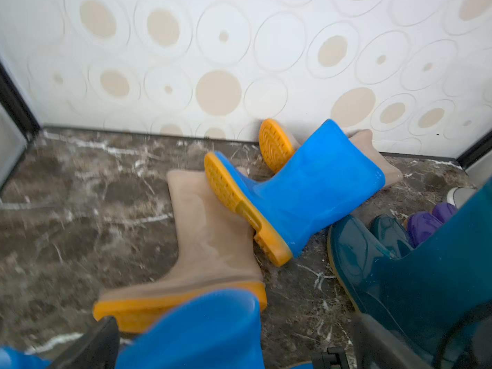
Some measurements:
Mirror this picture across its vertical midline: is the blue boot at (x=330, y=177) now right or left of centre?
left
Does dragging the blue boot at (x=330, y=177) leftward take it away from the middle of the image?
no
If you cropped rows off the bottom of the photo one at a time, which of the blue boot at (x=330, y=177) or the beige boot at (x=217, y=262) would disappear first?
the beige boot
